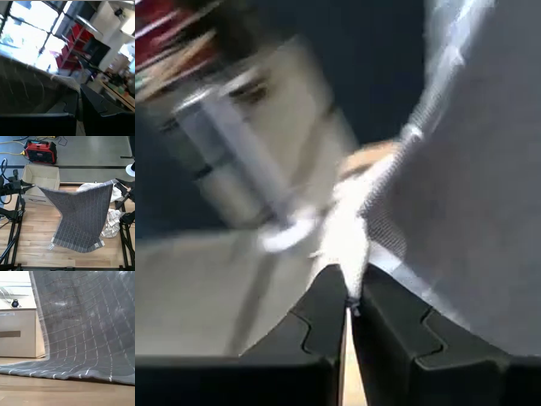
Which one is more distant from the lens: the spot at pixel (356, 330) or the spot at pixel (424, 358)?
The spot at pixel (356, 330)
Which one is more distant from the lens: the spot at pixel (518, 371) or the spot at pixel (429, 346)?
The spot at pixel (429, 346)
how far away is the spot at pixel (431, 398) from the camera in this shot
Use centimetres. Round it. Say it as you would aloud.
Five centimetres
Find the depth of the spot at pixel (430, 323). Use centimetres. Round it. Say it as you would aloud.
Seven centimetres
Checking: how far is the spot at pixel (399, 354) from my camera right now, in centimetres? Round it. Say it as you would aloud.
Seven centimetres
